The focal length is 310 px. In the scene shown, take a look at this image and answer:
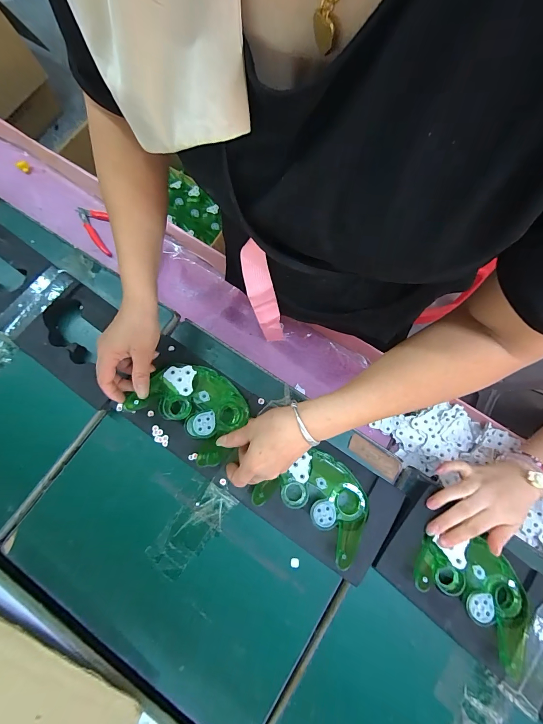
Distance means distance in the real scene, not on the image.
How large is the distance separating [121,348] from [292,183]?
0.872 feet

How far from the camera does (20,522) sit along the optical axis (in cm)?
41.6

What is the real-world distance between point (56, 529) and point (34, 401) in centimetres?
18.9

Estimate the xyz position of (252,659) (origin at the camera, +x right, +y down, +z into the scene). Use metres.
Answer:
(-0.024, 0.365, 0.378)

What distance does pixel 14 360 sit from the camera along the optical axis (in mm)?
470

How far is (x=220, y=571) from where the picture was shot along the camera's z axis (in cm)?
40.4

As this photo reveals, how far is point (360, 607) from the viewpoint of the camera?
15.56 inches

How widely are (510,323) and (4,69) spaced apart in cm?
173.3

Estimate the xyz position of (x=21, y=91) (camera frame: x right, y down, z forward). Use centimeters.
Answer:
(-91.4, -99.0, 112.9)

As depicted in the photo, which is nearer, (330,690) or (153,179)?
(153,179)

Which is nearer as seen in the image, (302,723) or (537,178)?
(537,178)

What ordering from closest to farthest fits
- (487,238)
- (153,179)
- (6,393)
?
(487,238) → (153,179) → (6,393)

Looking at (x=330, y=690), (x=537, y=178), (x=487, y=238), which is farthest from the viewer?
(x=330, y=690)

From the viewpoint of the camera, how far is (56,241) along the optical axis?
0.519 metres

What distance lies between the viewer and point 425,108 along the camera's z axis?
12.5 cm

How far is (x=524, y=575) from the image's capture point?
38.2cm

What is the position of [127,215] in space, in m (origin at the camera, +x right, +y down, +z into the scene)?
(-0.156, -0.159, 0.334)

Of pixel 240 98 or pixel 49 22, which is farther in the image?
pixel 49 22

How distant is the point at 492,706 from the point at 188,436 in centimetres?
48.0

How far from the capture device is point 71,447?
0.437m

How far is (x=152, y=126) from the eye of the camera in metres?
0.205

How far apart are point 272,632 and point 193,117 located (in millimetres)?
525

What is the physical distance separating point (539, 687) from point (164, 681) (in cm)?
42.6
